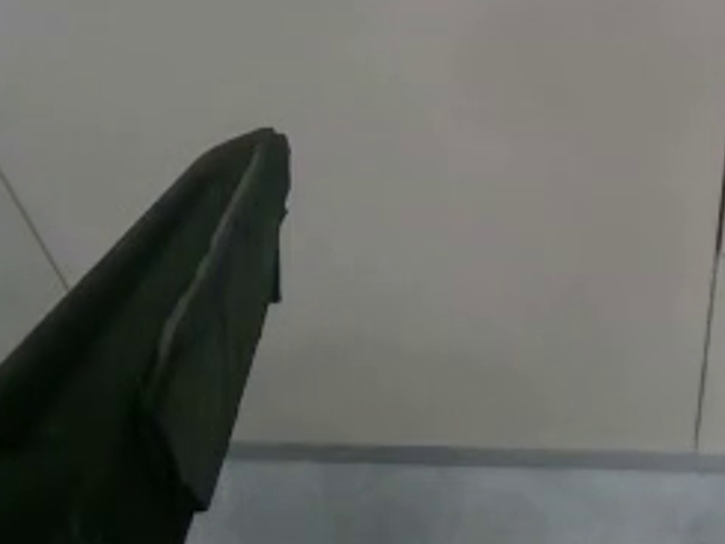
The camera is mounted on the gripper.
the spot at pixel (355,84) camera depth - 42.0 cm
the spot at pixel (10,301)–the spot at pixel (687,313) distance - 36.5 cm
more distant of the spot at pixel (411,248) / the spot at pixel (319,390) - the spot at pixel (319,390)
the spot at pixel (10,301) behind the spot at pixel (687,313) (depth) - 10.1 cm
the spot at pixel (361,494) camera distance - 70.2 cm
